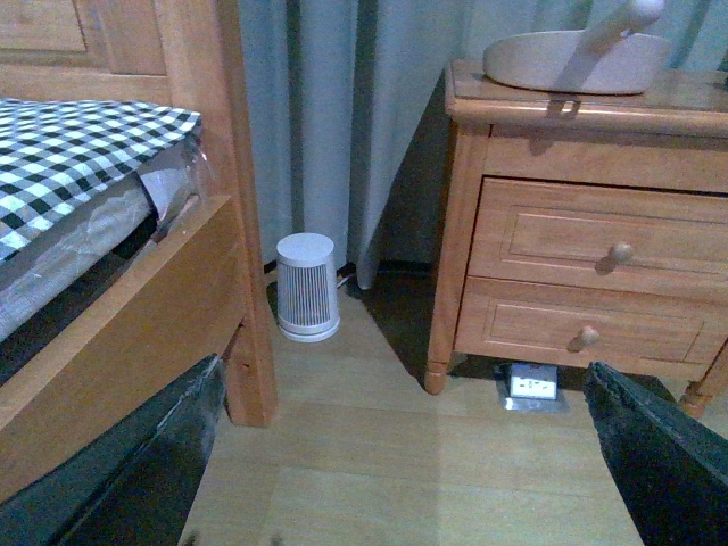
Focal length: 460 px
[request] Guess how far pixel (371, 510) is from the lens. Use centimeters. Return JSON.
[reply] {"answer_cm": 62.1}
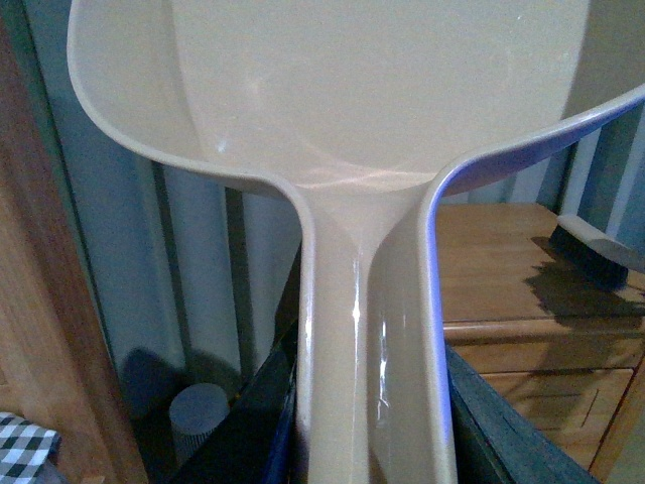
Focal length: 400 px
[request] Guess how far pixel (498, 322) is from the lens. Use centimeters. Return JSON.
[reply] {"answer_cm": 51.3}
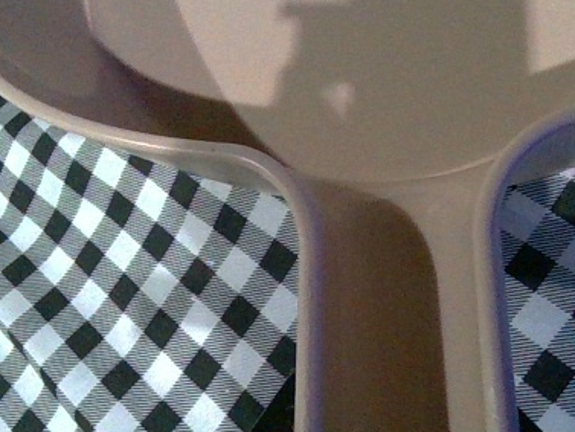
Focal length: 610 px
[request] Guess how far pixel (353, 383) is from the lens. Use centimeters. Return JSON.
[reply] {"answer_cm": 8.7}
